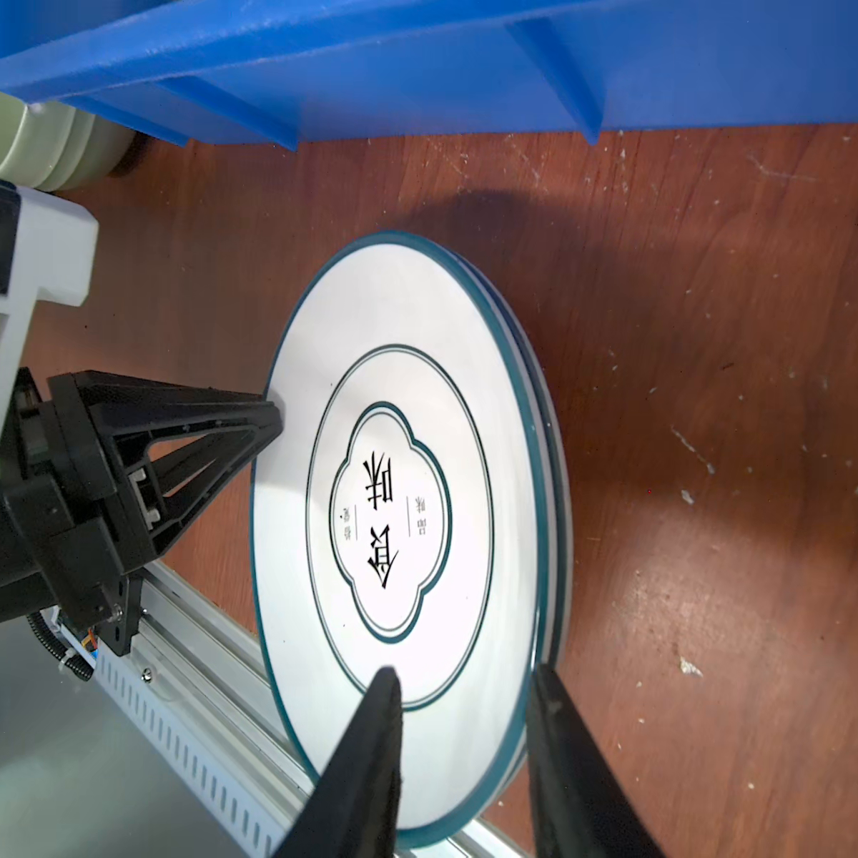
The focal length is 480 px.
**How far do the arm's fingertips sit from the blue plastic bin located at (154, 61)?**
19.2 cm.

**For alignment with the plate located at (412, 538), would you move the gripper left or right?**
Left.

**Along the approach vector, what's the offset from the TCP to the plate located at (412, 538)?**
8.1 cm.

